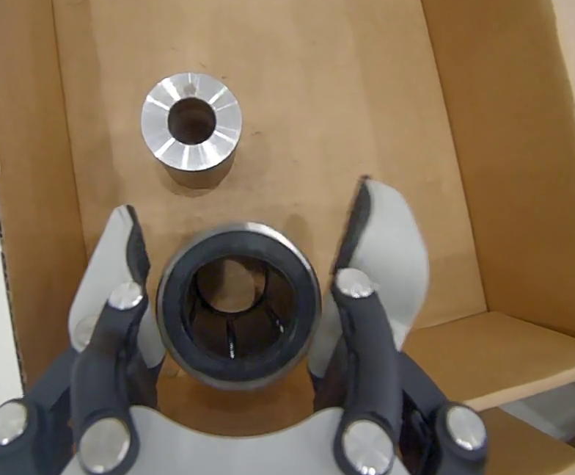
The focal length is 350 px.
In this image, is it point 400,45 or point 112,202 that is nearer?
point 112,202

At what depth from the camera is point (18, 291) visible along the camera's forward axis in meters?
0.10

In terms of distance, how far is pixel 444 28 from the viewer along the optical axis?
0.18 metres

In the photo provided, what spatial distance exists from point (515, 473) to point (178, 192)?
180 mm

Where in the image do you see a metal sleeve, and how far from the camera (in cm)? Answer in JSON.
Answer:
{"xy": [192, 127], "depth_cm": 13.4}

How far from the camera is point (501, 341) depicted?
0.16 meters

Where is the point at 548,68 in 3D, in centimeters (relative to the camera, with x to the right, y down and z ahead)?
(10.3, -6.6, 13.6)

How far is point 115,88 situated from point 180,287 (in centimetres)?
12.1

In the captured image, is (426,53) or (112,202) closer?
(112,202)

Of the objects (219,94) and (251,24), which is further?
(251,24)

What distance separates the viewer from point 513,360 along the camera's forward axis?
0.15 meters

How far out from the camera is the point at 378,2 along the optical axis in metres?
0.18

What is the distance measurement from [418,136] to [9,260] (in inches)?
7.48

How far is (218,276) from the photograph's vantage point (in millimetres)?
173

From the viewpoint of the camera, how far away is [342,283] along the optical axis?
90mm

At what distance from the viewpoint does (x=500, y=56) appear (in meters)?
0.15

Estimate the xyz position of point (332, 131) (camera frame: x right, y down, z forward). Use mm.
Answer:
(23, -55, 181)

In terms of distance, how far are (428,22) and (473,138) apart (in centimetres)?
7.0
